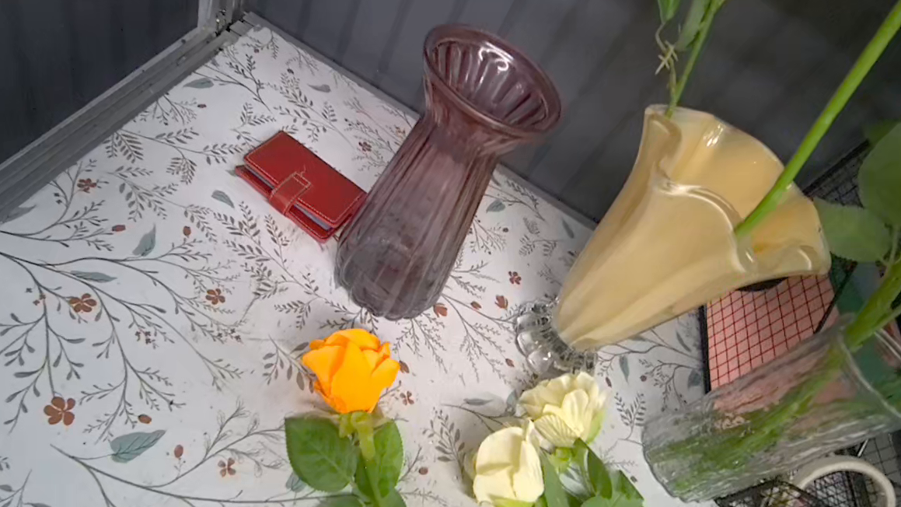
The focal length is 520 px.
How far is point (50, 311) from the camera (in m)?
0.364
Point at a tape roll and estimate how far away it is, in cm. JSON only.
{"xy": [887, 491], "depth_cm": 47.2}
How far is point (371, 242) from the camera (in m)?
0.413
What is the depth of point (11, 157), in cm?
47.0
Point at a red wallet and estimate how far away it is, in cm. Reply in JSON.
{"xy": [296, 180], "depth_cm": 48.1}
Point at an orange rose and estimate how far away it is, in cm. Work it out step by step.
Pixel: (353, 365)
Edges: (334, 333), (375, 405)
Span in pixels = √((375 - 334)² + (405 - 333)²) = 83 px
Actual span ≈ 5.7 cm
Distance from the camera = focal length × actual span / span in pixels = 520 × 5.7 / 83 = 35.7 cm
